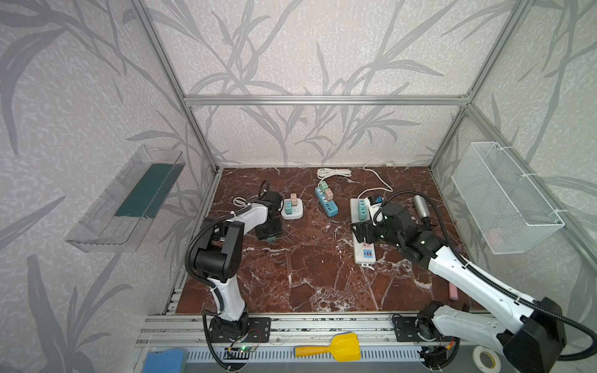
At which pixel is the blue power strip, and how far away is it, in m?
(329, 207), 1.048 m
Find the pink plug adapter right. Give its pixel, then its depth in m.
(329, 194), 1.038 m
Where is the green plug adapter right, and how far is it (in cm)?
(324, 186), 107.0 cm
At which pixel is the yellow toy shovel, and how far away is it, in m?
(344, 346), 0.716 m
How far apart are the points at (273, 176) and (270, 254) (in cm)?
43.7
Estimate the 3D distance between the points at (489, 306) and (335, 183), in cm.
80.1
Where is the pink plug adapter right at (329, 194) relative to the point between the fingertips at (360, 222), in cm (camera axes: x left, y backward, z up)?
9.5, -23.3, 9.4
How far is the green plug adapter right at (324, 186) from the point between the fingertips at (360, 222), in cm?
31.7
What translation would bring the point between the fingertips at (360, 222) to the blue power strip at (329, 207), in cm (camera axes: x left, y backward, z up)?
9.3, -24.3, 3.2
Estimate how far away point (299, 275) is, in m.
0.881
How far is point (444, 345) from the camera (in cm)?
73.3
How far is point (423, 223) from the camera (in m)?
1.014
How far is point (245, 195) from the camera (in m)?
1.136
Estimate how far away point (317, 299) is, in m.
0.823
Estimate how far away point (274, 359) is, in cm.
71.3
